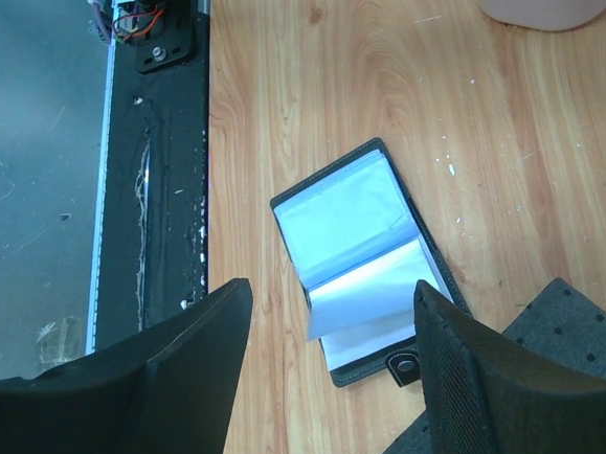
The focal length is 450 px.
[INFO] sensor-to-card holder located at (361, 245) distance: 32.2 centimetres.
[INFO] sensor-to-black base rail located at (157, 140) distance: 45.4 centimetres.
[INFO] sensor-to-pixel (111, 425) distance: 6.5 centimetres.
[INFO] sensor-to-pixel (323, 409) distance: 31.6 centimetres.
[INFO] sensor-to-pixel (198, 275) distance: 39.5 centimetres.
[INFO] sensor-to-pixel (23, 216) distance: 51.4 centimetres.
[INFO] pixel (197, 212) depth value: 41.2 centimetres.
